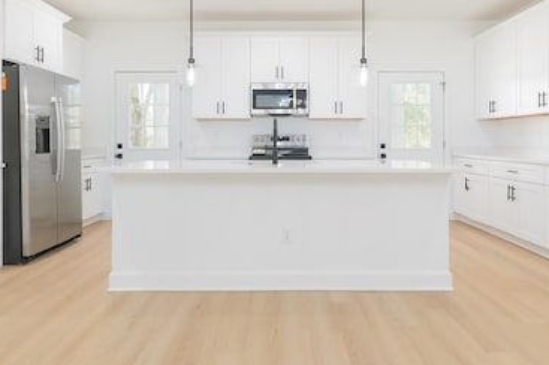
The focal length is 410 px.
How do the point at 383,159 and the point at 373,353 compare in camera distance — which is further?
the point at 383,159

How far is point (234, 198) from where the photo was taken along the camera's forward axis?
320 cm

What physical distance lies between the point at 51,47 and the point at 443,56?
504cm

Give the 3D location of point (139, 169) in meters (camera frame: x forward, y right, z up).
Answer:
(3.04, -1.00, 0.11)

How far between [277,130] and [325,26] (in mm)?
1617

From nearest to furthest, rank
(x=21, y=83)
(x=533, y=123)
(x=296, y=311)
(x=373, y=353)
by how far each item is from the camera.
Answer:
(x=373, y=353)
(x=296, y=311)
(x=21, y=83)
(x=533, y=123)

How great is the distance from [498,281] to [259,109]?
333 centimetres

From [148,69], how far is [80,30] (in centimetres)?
113

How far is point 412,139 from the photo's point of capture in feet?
18.9

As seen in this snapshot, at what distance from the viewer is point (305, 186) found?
3.19 metres

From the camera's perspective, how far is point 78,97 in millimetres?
4578

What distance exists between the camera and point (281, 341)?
241 centimetres

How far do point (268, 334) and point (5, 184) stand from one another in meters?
2.84

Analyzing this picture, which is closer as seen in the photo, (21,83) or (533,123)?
(21,83)

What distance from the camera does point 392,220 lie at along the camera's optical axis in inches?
125

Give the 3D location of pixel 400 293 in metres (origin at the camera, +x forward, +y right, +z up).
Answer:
(3.12, 0.93, -0.81)

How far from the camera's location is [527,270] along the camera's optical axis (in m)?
3.61

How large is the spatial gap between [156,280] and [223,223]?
0.66 meters

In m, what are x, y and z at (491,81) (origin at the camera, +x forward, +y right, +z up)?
(5.22, 2.86, 1.35)

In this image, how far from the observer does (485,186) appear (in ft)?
16.0

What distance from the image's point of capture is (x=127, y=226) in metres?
3.20

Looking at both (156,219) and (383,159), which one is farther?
(383,159)

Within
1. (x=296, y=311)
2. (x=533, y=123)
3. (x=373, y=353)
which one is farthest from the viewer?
(x=533, y=123)
